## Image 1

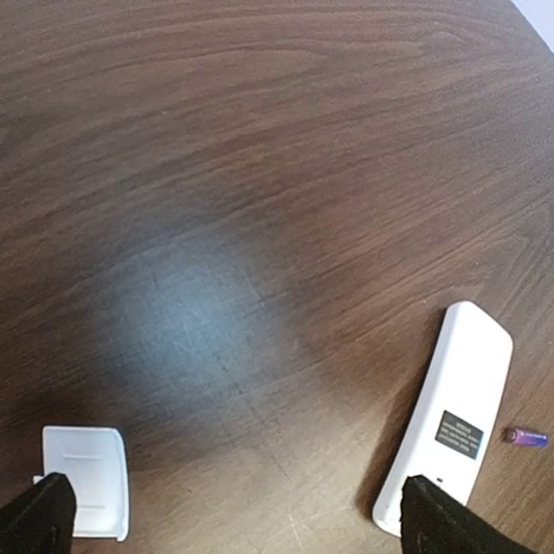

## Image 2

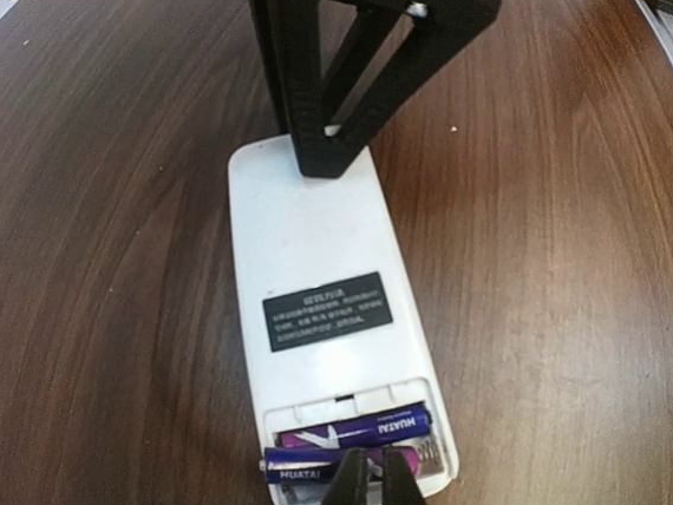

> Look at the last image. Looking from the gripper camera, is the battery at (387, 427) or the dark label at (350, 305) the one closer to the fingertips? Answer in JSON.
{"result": "battery"}
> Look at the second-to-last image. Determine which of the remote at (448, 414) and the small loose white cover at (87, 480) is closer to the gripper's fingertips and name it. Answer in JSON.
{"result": "small loose white cover"}
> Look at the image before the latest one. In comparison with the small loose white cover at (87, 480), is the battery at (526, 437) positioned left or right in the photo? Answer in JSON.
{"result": "right"}
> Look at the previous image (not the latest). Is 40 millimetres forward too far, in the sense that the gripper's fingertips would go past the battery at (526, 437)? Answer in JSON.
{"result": false}
